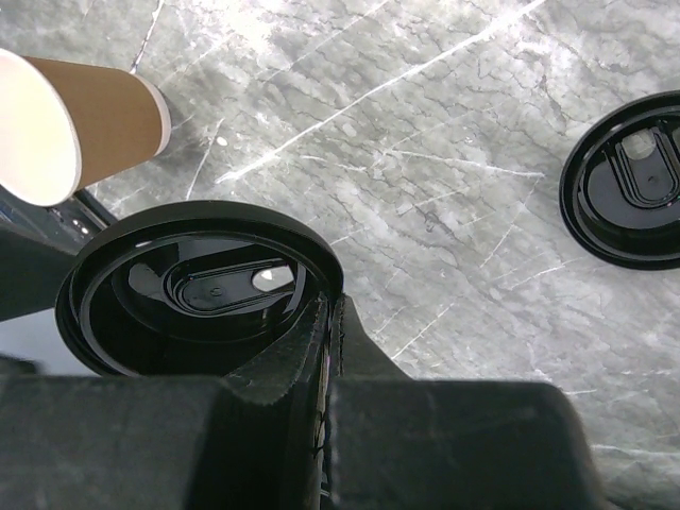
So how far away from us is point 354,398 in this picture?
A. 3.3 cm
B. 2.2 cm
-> A
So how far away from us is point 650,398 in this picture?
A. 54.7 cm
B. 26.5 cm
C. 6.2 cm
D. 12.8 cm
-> B
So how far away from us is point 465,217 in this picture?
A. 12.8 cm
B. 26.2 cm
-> B
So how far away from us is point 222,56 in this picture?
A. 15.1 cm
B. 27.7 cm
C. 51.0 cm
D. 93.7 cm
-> B
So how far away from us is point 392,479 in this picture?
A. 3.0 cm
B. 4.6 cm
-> A
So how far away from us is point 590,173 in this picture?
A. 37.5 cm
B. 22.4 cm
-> B
